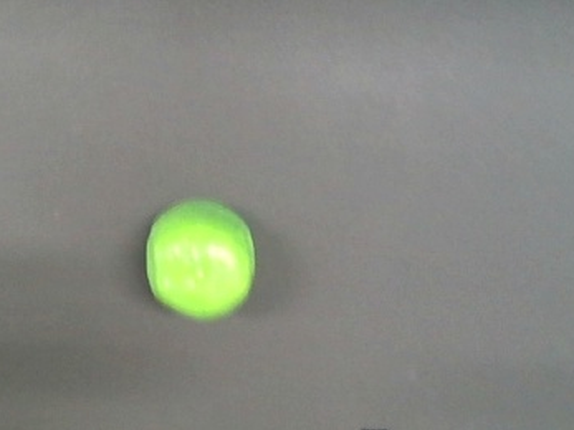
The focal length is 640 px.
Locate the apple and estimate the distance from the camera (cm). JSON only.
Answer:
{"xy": [202, 260], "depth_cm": 39.5}

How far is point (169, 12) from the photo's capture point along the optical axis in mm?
438

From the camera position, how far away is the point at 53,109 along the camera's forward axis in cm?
43.7

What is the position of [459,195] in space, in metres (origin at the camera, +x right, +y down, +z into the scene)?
(0.123, -0.014, 0.485)

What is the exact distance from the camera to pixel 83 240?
45.3 cm

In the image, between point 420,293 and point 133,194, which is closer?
point 133,194

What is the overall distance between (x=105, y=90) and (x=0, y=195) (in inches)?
4.25

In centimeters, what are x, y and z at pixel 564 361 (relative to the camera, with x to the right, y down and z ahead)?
(21.0, 11.2, 51.6)

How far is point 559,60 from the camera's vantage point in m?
0.479

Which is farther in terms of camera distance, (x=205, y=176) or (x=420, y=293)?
(x=420, y=293)

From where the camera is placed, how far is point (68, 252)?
453 mm

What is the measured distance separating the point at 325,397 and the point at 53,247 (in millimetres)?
235

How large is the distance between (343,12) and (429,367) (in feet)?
0.887

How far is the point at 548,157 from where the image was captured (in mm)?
489

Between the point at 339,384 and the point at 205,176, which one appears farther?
the point at 339,384

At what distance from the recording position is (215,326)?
47.7 centimetres

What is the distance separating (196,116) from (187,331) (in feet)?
0.523

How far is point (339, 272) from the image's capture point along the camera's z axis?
483 mm
